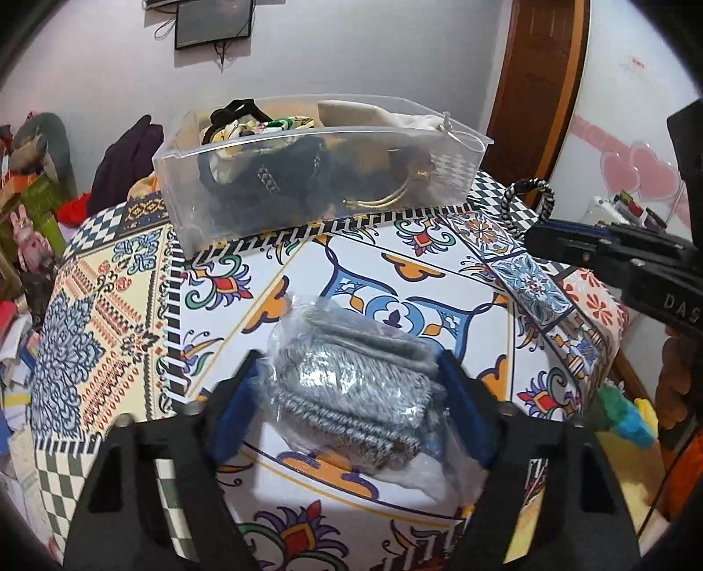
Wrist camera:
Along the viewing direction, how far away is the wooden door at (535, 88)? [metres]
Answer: 1.253 m
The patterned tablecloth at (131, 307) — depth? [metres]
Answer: 0.131 m
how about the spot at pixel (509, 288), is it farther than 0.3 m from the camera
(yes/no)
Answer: no
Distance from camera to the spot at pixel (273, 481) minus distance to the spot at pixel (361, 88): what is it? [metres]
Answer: -1.277 m
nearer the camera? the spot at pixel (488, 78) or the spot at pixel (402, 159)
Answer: the spot at pixel (402, 159)
